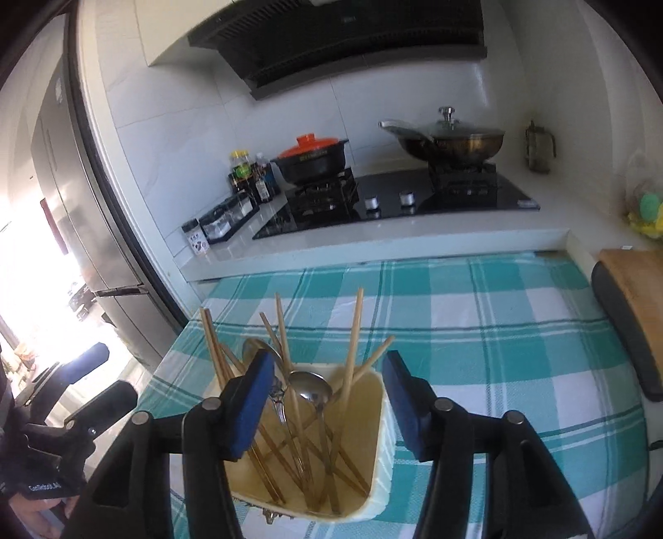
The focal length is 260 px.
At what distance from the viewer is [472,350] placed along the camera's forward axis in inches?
11.81

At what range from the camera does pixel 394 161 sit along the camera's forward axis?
880mm

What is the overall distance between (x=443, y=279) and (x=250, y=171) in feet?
2.80

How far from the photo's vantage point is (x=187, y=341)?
0.50 meters

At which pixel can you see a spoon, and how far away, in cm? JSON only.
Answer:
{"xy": [311, 385], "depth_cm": 18.7}

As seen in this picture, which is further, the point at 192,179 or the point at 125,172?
the point at 192,179

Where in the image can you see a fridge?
(83,232)

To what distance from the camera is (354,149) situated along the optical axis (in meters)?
0.90

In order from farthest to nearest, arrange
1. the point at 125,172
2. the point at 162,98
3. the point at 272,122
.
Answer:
the point at 272,122 > the point at 162,98 > the point at 125,172

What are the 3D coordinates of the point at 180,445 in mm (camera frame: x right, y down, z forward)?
(-49, 53, 63)

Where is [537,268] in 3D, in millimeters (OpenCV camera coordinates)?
(399, -34, 360)

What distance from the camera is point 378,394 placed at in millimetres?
182

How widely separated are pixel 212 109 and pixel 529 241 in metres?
1.17

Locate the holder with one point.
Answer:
(385, 476)

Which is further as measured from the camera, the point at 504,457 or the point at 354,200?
the point at 354,200

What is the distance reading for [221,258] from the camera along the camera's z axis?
65.6 centimetres

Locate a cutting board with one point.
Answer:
[638,290]

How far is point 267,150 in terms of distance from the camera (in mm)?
965

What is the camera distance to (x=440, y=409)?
72mm

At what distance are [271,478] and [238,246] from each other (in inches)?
23.31

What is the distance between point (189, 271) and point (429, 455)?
78.5 centimetres
